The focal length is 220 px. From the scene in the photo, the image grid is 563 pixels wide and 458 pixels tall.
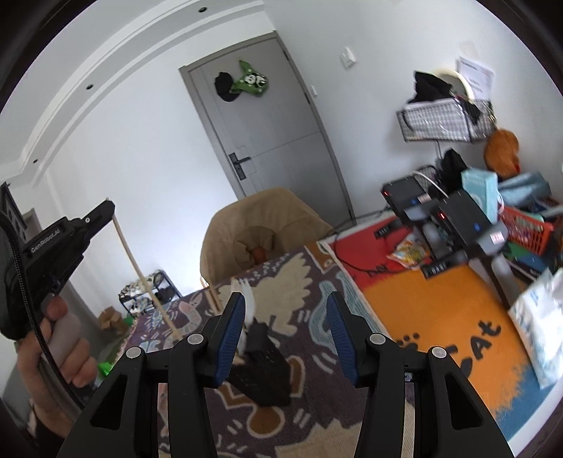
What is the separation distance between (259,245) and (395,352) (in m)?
0.761

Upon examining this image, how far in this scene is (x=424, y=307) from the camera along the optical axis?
0.289 m

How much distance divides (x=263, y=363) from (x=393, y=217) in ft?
1.747

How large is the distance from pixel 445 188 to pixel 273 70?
163.8cm

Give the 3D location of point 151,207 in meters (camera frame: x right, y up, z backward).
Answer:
(-1.184, 0.316, -1.652)

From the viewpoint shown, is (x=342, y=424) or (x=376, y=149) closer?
(x=342, y=424)

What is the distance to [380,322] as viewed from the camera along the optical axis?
0.305m

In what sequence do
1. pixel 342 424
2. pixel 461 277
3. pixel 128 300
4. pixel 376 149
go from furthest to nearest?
pixel 128 300 → pixel 376 149 → pixel 461 277 → pixel 342 424

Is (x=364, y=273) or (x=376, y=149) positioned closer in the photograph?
(x=364, y=273)

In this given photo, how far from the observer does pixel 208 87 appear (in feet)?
4.362

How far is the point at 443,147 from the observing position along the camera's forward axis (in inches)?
19.92

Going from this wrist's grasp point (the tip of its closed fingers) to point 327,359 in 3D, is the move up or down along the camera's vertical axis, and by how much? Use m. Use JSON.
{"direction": "down", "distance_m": 0.137}

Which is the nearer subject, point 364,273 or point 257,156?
point 364,273

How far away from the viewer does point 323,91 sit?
1.185 meters

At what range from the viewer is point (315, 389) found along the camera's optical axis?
0.248m

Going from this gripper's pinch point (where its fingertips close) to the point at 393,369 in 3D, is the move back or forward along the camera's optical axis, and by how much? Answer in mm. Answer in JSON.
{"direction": "back", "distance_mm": 74}

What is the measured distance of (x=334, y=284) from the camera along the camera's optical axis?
0.425m

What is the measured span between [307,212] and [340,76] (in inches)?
32.82

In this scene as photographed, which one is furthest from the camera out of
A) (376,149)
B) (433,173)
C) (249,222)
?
(376,149)

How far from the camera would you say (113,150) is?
137.8cm

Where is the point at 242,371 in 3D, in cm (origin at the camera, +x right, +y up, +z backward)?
(-4.5, -13.7, -19.9)

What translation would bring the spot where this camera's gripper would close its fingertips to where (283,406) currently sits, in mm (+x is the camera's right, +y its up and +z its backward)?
(-3, -191, -110)

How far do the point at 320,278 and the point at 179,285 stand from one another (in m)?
1.947

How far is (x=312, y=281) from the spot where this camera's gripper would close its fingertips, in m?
0.349

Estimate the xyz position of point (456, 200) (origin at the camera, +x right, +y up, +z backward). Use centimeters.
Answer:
(27.1, 6.7, -25.8)

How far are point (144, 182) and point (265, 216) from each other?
1457 millimetres

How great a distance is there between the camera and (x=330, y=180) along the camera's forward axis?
5.827ft
